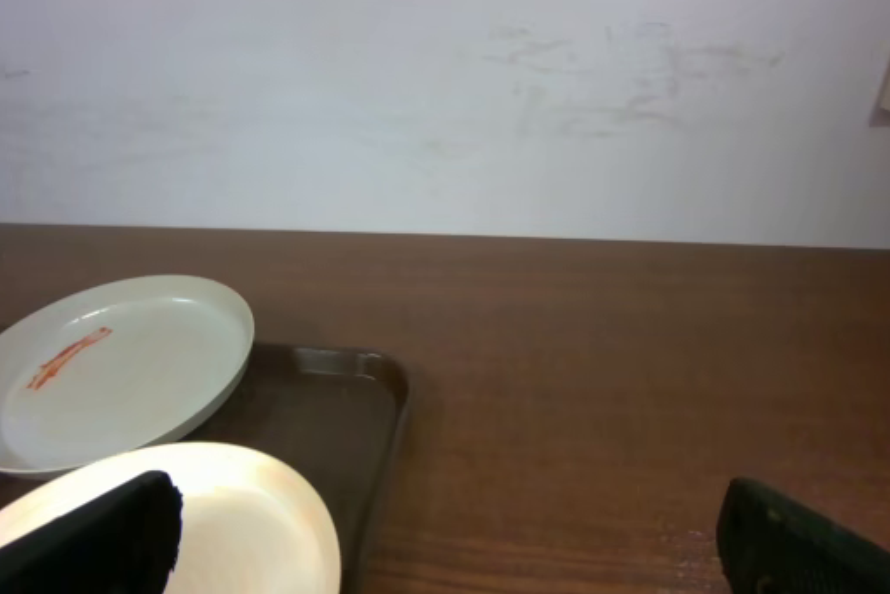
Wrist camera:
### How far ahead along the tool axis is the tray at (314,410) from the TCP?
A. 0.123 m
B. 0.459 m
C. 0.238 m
C. 0.238 m

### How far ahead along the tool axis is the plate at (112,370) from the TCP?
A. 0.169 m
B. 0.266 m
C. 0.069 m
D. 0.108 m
B. 0.266 m

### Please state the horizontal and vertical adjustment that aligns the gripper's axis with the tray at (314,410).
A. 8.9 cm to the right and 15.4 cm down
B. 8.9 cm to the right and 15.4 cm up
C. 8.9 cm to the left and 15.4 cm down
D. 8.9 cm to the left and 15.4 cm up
C. 8.9 cm to the left and 15.4 cm down

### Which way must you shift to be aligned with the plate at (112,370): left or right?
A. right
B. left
B. left

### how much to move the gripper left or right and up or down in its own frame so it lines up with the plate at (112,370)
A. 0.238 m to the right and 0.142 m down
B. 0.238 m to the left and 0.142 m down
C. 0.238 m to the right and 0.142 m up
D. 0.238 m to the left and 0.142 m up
B. 0.238 m to the left and 0.142 m down

